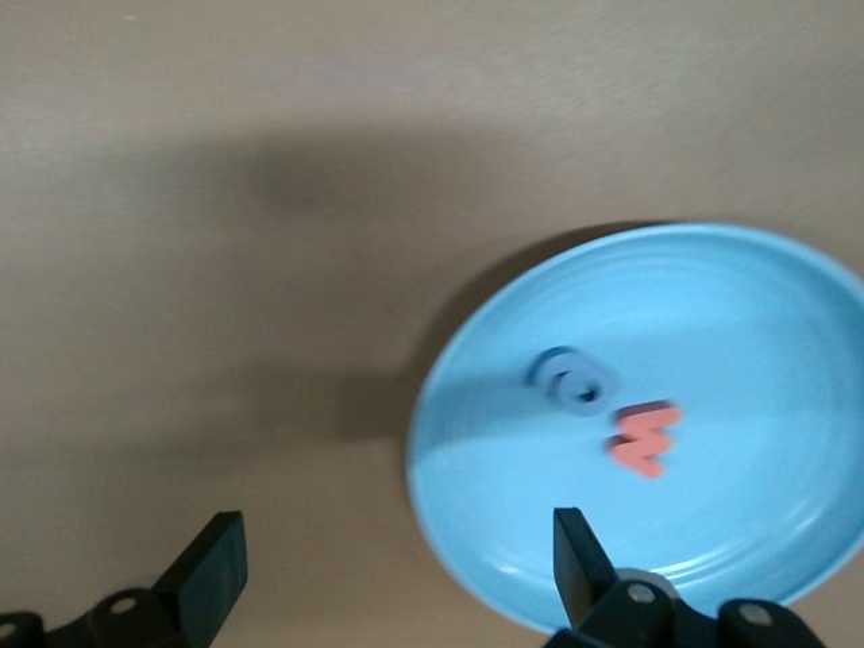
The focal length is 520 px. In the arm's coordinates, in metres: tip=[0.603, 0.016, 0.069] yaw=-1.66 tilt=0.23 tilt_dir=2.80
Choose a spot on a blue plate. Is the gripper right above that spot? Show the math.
Blue plate: pixel (726, 323)
Where the gripper would land: (413, 437)
Error right in the image ≈ 0.126 m
Error up in the image ≈ 0.041 m
Image right, in the arm's axes = (cos(yaw), sin(yaw)) = (cos(-1.66), sin(-1.66)) = (-0.089, -0.996)
Image up, in the arm's axes = (-sin(yaw), cos(yaw)) = (0.996, -0.089)
Move = error right × image right + error up × image up = 0.126 × (-0.089, -0.996) + 0.041 × (0.996, -0.089) = (0.030, -0.129) m
Goal = tip + move = (0.603, 0.016) + (0.030, -0.129) = (0.633, -0.113) m
Length of the move = √(0.030² + (-0.129)²) = 0.132 m
Lined up (within 0.02 m)? 0.132 ≥ 0.02, so no
